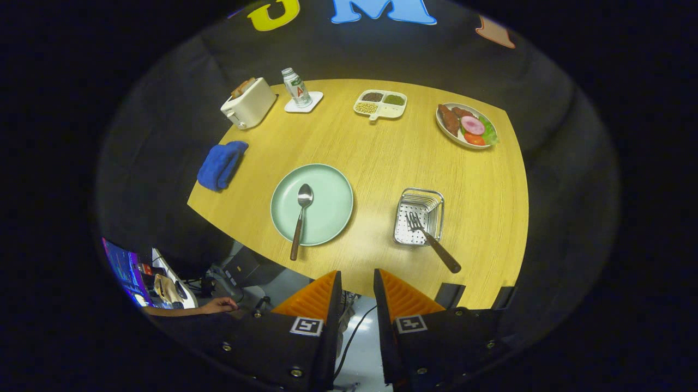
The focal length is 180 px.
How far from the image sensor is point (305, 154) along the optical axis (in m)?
0.478

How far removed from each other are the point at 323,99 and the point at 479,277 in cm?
79.6

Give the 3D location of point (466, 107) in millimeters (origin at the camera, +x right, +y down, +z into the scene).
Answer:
(367, -356, 410)

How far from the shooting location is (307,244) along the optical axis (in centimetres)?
37.1

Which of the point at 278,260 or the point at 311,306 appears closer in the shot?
the point at 311,306

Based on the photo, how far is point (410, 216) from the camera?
14.31 inches

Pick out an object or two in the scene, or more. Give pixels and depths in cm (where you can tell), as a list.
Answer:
- wooden table (381, 158): 43.3 cm
- blue cloth (221, 164): 43.7 cm
- white toaster (249, 102): 45.9 cm
- white coaster (316, 98): 54.9 cm
- wire cutlery holder (420, 215)
- spoon (301, 218): 38.4 cm

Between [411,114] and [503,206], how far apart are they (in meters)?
0.399

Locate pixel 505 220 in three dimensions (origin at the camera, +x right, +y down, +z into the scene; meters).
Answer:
(0.373, 0.049, 0.316)

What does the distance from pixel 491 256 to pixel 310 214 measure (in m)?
0.447

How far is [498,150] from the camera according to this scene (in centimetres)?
37.3

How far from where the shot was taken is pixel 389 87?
0.526 meters

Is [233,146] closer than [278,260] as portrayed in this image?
No

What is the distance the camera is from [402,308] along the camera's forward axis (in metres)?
0.084

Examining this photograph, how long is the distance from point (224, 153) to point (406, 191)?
55.4 cm

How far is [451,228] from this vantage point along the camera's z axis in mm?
345

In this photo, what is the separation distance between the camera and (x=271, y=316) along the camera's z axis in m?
0.066

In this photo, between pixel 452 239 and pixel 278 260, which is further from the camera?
pixel 278 260
